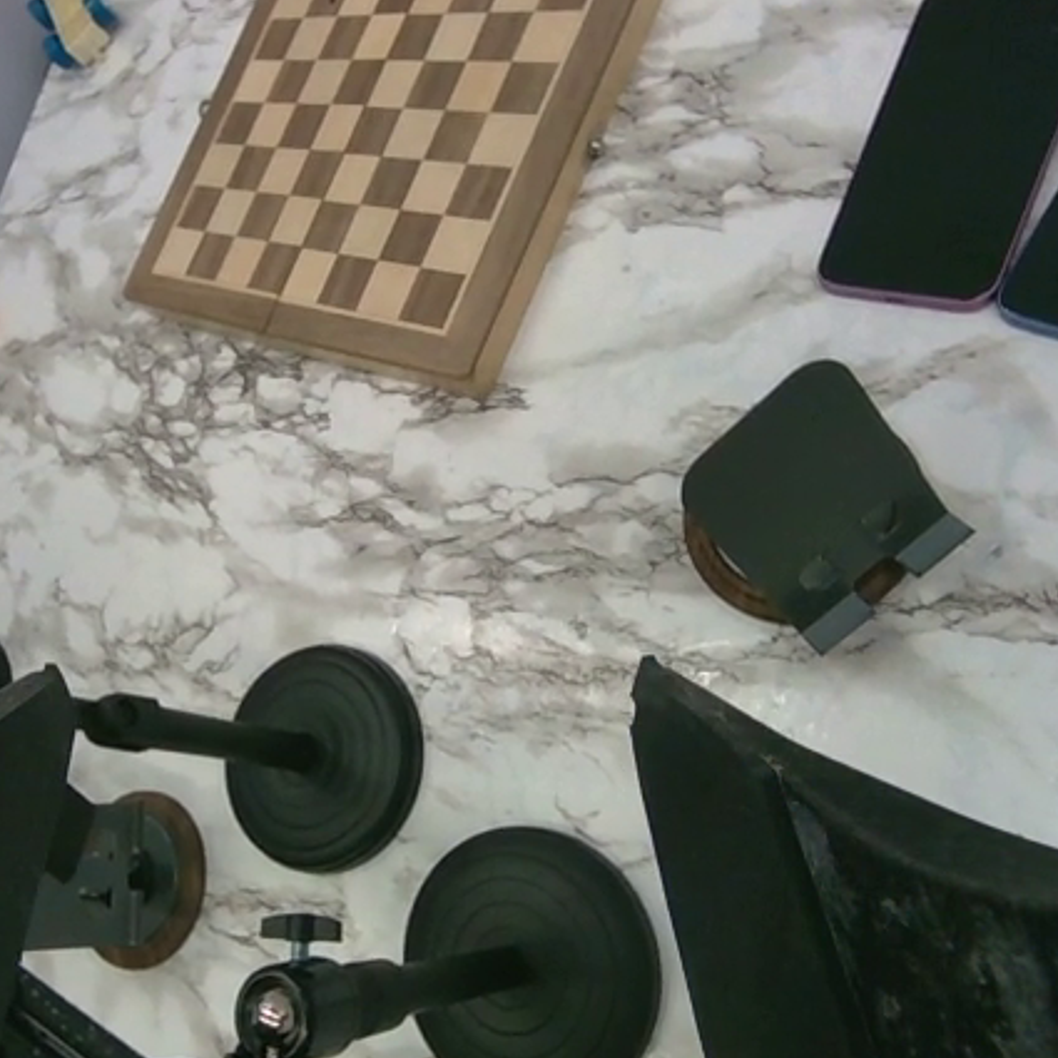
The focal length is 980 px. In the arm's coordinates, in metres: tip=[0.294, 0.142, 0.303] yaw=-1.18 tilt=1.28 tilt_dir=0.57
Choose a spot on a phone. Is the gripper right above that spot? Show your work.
Phone: pixel (977, 98)
Spot straight below the gripper: (761, 827)
Offset right in the picture ≈ 0.132 m
Offset up in the picture ≈ 0.283 m
Picture right, in the arm's axes = (cos(yaw), sin(yaw)) = (cos(-1.18), sin(-1.18)) = (0.381, -0.925)
Picture up, in the arm's axes = (-sin(yaw), cos(yaw)) = (0.925, 0.381)
Move = offset right × picture right + offset up × picture up = 0.132 × (0.381, -0.925) + 0.283 × (0.925, 0.381) = (0.312, -0.014) m
New position = tip + move = (0.294, 0.142) + (0.312, -0.014) = (0.606, 0.128) m
Length of the move = √(0.312² + (-0.014)²) = 0.312 m
Lined up (within 0.02 m)? 0.312 ≥ 0.02, so no
